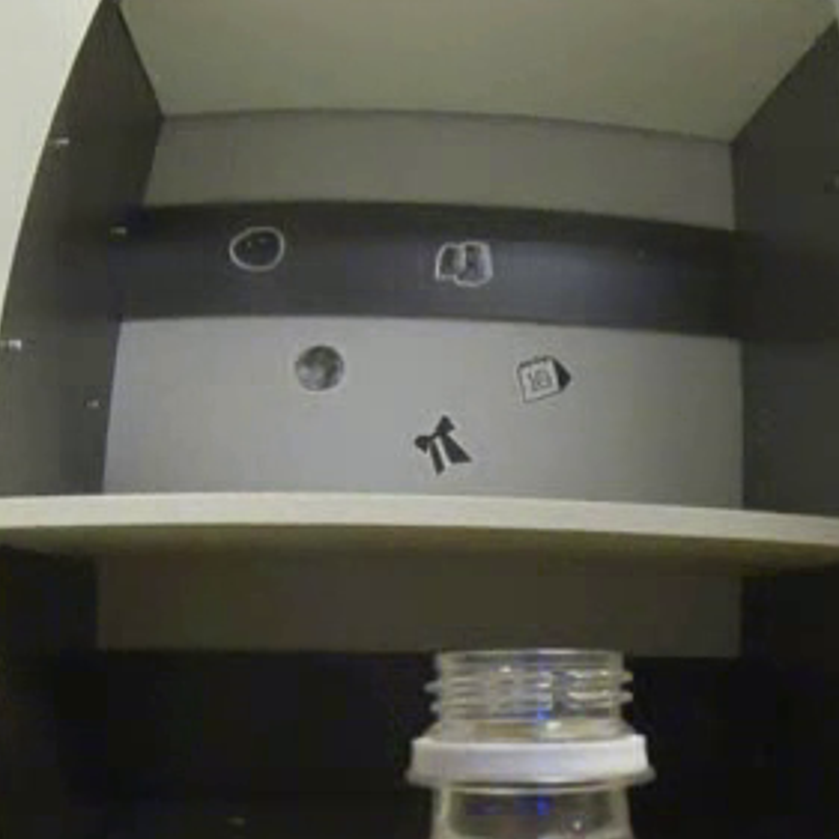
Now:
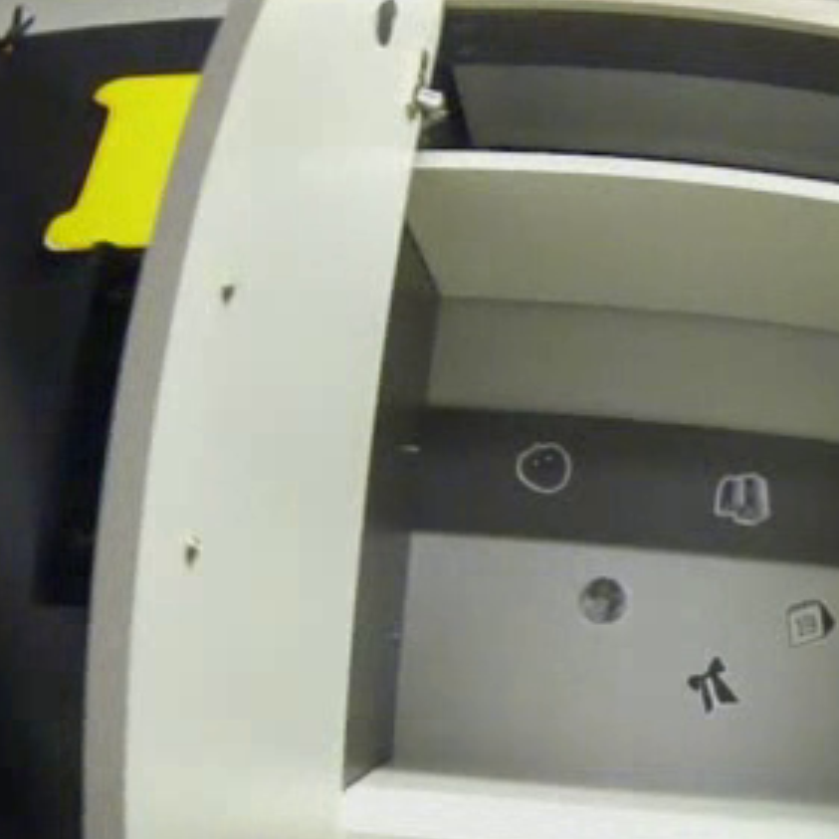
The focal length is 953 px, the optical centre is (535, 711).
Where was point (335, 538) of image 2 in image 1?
out of view
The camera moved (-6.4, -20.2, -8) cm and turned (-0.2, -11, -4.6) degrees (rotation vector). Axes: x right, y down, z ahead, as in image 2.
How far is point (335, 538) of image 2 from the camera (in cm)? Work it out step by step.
Match in image 1: out of view, so can't triangulate
Depth ~ 45.4 cm
